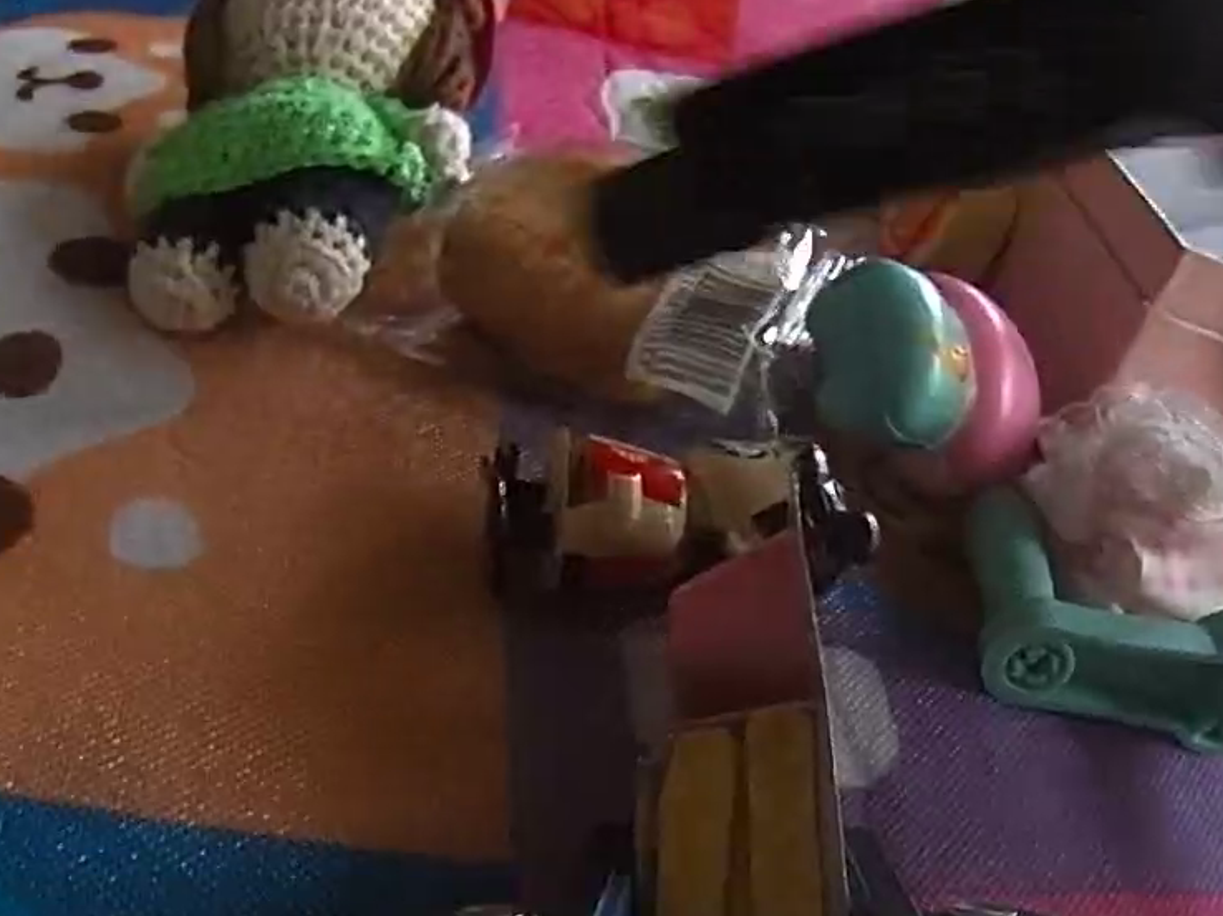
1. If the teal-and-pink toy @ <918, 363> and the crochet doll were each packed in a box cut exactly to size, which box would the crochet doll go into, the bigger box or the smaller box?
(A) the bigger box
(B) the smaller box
(A)
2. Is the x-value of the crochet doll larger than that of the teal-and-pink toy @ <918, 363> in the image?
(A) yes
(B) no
(B)
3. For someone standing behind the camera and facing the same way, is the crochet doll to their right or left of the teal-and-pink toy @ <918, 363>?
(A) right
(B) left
(B)
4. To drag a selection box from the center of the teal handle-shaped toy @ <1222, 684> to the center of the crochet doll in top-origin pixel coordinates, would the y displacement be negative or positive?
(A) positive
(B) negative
(B)
